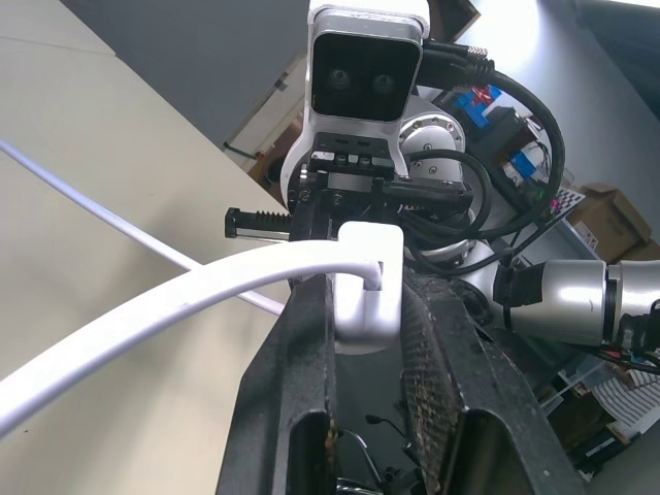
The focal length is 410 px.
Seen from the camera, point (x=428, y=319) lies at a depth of 2.9 inches.
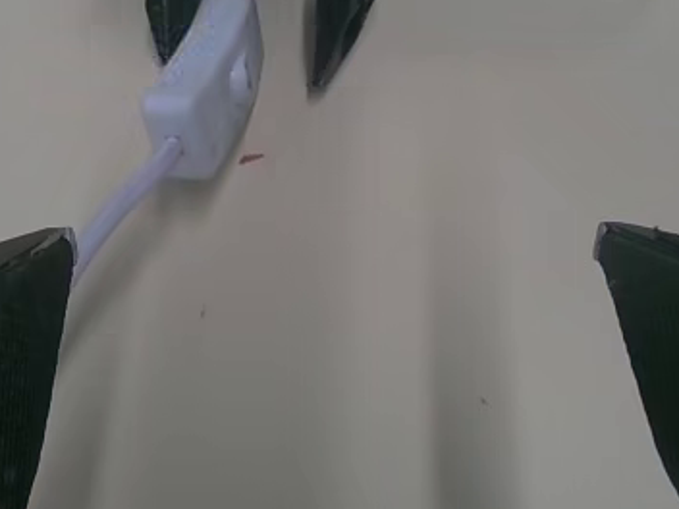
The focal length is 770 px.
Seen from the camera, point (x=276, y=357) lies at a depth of 7.2 inches.
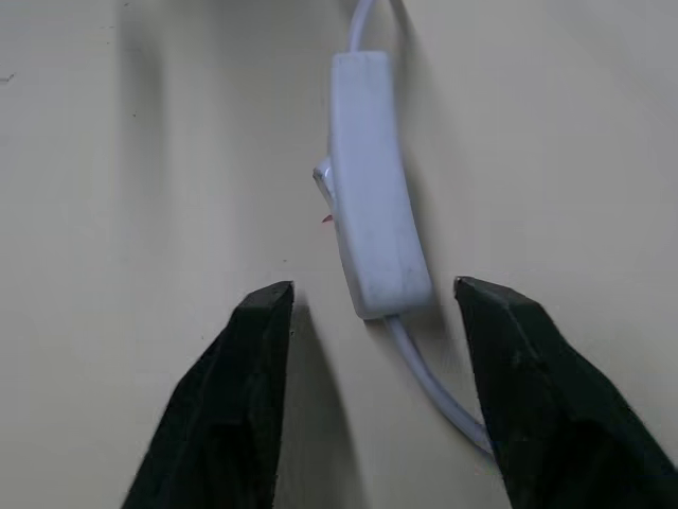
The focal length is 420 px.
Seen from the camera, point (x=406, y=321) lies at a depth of 4.4 inches.
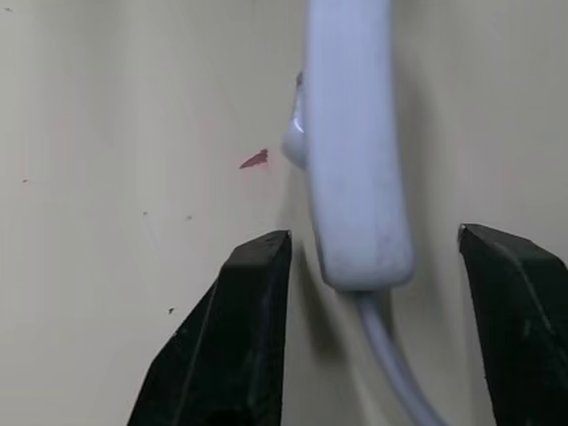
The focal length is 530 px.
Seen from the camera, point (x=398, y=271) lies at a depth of 3.3 inches.
